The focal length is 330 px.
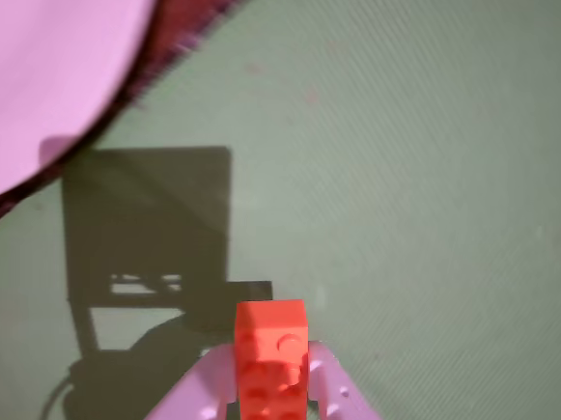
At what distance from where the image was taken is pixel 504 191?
0.390 feet

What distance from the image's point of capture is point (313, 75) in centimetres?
12.0

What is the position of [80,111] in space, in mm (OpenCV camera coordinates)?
(-63, -31, 105)

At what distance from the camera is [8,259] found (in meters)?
0.133

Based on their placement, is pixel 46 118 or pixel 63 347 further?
pixel 63 347

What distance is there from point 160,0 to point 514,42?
118 mm

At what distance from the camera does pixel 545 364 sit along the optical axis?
122 mm

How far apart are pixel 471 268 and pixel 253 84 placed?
0.100 metres

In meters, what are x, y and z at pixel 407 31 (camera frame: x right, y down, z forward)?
(0.041, -0.058, 0.117)

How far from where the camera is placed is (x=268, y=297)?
127 mm

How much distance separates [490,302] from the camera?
122mm

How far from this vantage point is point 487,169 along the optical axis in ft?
0.389

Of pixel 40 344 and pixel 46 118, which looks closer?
pixel 46 118

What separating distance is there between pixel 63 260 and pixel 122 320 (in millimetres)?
34

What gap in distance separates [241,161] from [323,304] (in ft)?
0.202

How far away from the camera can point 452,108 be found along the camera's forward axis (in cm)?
11.8

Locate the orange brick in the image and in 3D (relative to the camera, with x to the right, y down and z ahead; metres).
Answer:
(269, 366), at (-0.003, 0.047, 0.098)
